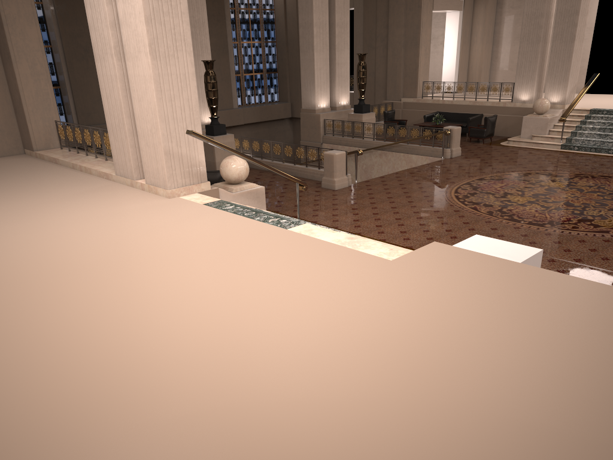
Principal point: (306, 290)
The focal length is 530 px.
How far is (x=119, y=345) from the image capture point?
390 centimetres

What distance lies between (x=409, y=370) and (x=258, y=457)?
47.8 inches

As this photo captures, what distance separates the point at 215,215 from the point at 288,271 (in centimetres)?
226

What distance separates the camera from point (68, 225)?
6.79 metres

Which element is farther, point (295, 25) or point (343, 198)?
point (295, 25)

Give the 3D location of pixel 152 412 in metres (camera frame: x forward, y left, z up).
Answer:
(3.15, 0.92, -0.73)

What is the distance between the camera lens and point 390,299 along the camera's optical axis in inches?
175

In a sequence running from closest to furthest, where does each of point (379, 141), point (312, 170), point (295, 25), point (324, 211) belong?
1. point (324, 211)
2. point (312, 170)
3. point (379, 141)
4. point (295, 25)

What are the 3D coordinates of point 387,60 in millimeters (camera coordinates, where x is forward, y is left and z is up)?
(21046, -3213, 9188)

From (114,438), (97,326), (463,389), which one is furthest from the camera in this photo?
(97,326)

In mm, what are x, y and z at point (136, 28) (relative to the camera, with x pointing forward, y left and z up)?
(7113, 2289, 3534)

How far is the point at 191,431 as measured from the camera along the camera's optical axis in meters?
2.98

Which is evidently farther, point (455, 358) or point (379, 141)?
point (379, 141)

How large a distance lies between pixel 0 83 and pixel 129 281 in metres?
9.29

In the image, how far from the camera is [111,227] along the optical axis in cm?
665

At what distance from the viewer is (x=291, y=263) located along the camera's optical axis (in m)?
5.30

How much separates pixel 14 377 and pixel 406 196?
30.0 feet

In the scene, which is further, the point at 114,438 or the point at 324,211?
the point at 324,211

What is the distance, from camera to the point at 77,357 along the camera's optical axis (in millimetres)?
3770

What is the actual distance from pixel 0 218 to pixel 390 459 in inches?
263

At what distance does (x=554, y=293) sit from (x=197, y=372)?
302 cm

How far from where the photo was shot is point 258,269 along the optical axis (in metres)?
5.19

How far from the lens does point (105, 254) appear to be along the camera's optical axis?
5720 mm
